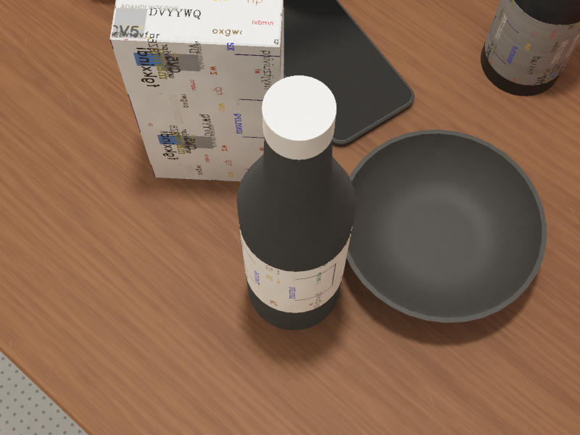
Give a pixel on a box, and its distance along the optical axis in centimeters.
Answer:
(199, 80), 46.8 centimeters

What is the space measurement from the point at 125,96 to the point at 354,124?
0.539 feet

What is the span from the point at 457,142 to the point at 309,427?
0.682 feet

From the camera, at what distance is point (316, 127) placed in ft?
1.122

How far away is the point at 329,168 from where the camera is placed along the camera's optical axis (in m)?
0.383

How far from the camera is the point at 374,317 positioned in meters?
0.551

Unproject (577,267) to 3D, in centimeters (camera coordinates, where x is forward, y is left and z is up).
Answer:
(56.4, -18.9, -3.3)

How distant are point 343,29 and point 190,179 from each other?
0.522 feet

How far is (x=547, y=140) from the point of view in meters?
0.601

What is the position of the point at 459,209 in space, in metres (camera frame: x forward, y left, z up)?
(0.575, -0.114, 0.005)

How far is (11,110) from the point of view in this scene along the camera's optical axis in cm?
60.7

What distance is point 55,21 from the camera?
63.7cm

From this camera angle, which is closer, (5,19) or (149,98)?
(149,98)

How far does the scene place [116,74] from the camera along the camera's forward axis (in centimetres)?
61.9

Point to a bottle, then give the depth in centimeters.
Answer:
[296,208], 39.4 centimeters

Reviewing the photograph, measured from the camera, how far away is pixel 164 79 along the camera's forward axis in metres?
0.468

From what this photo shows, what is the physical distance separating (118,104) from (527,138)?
29.0cm

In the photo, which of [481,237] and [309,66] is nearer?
[481,237]

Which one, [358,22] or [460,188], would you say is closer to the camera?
[460,188]
